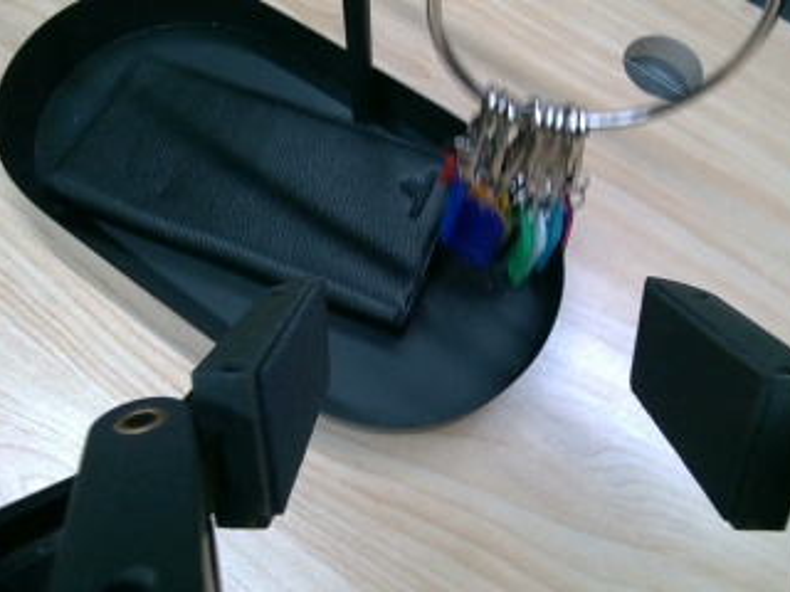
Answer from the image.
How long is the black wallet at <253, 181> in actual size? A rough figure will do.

18 cm

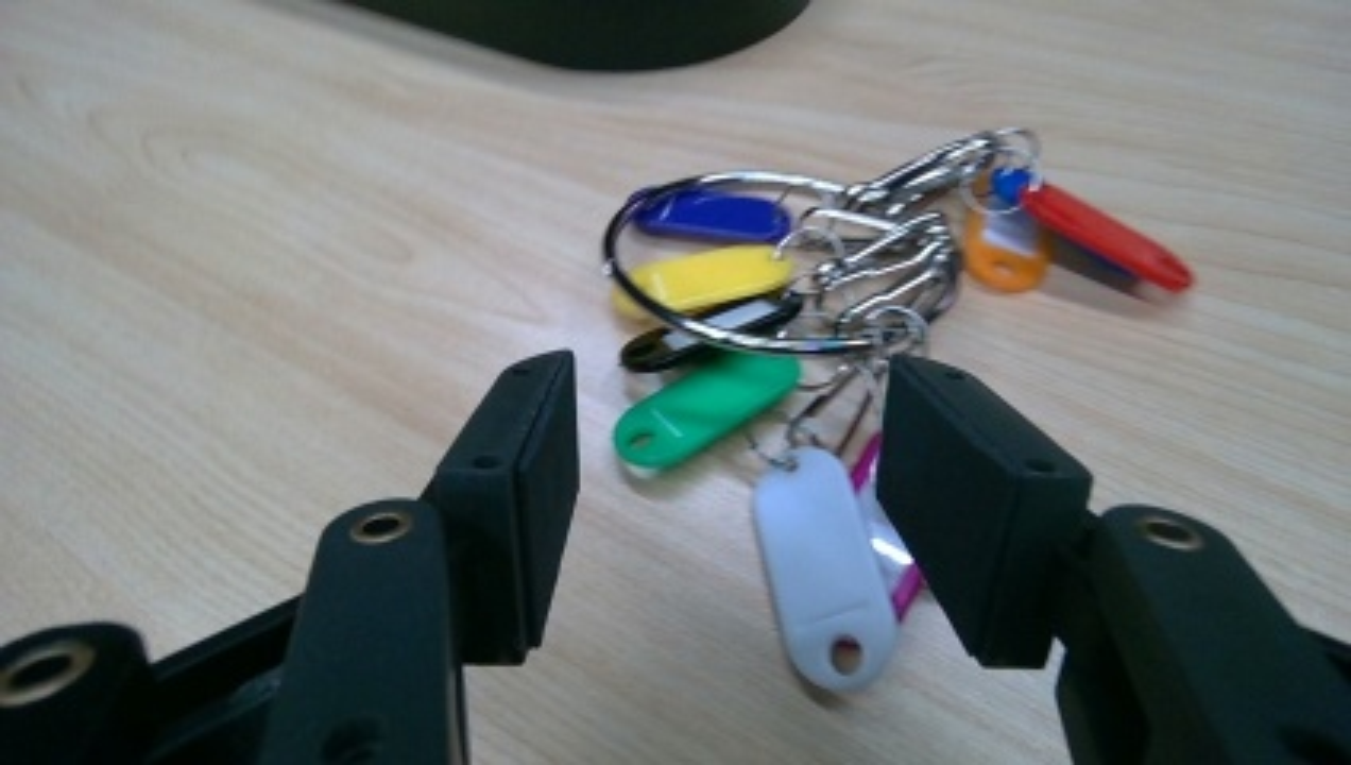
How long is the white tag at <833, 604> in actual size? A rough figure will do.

5 cm

